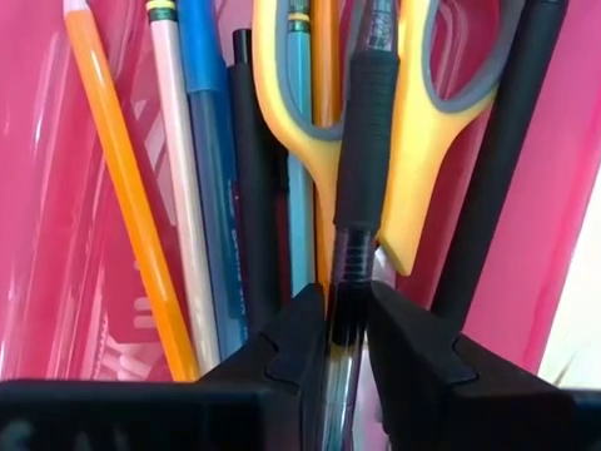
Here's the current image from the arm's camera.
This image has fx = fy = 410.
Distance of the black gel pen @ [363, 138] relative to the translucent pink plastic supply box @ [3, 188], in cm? 10.0 centimeters.
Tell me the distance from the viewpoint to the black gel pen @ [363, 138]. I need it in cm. 8.7 centimeters.
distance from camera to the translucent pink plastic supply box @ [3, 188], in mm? 111 millimeters.
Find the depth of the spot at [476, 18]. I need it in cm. 11.3 centimeters.
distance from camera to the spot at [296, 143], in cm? 9.4 centimeters.
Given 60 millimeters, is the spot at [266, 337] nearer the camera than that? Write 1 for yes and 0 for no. 0
